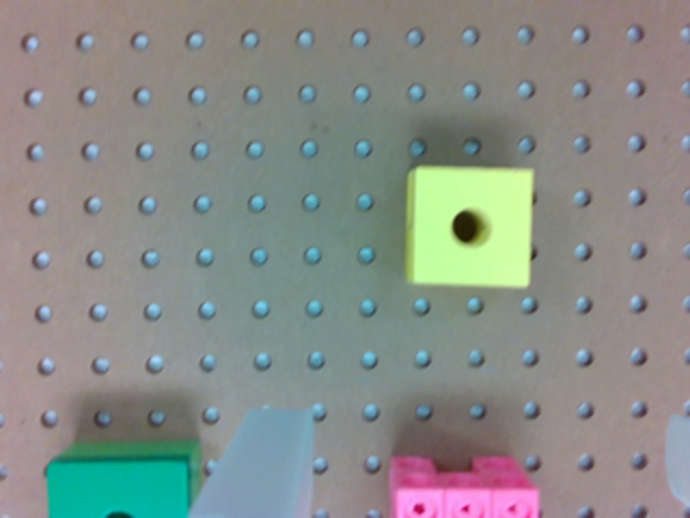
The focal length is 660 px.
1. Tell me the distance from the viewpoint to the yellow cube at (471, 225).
~11.9 in
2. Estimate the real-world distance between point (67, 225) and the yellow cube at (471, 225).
~7.3 in
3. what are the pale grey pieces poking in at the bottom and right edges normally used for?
Grasping and holding objects
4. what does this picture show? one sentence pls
A wrist or gripper camera view of yellow, green and pink blocks on a brown dotted board, with pale gripper fingers at the edges.
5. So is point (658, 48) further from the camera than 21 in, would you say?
nope
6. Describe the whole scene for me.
A yellow cube with a round hole in its face sits right of centre on a brown surface covered in a regular grid of small grey dots. A green block is partly visible at the bottom left, and a pink block with a notch in its top is cut off at the bottom edge. Pale grey gripper fingers poke in at the bottom and the right edge.
